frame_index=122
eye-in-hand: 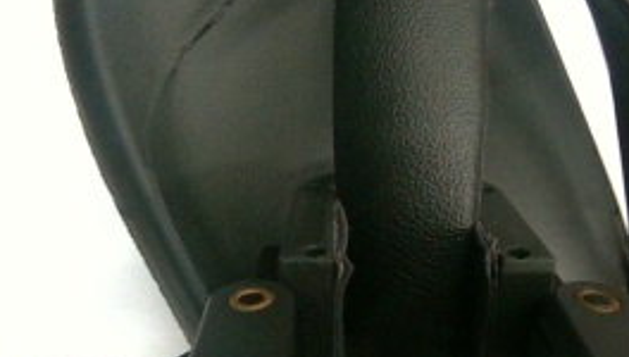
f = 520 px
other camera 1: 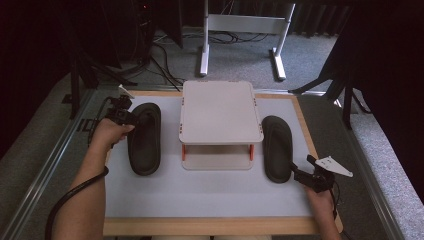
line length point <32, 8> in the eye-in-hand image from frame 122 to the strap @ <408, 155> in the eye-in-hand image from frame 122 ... 0.160 meters
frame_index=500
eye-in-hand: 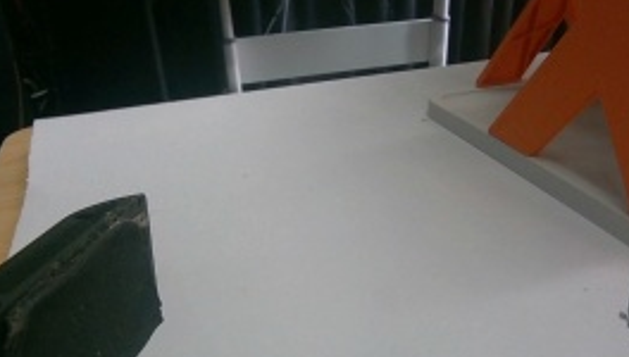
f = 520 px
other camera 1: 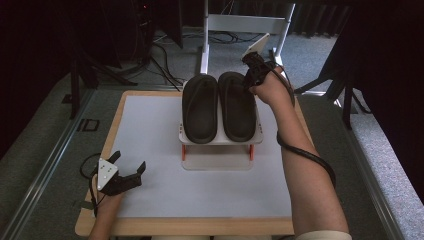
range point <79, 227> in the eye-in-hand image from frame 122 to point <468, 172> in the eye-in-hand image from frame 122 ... 0.143 meters
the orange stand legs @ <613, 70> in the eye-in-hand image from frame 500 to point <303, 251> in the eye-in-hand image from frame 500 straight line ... 0.153 meters
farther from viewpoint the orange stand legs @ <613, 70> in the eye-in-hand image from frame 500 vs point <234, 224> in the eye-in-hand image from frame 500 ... point <234, 224> in the eye-in-hand image from frame 500
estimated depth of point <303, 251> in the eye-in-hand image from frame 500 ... 0.230 meters
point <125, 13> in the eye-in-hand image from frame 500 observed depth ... 1.781 meters
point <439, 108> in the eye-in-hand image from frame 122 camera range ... 0.084 meters
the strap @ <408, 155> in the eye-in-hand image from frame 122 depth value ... 0.084 meters
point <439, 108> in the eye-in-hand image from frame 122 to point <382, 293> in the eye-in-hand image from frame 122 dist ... 0.033 meters
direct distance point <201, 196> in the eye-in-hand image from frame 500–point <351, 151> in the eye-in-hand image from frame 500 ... 0.097 meters
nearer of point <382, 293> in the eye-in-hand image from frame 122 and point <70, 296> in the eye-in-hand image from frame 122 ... point <382, 293> in the eye-in-hand image from frame 122
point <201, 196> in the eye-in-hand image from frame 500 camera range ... 0.281 meters
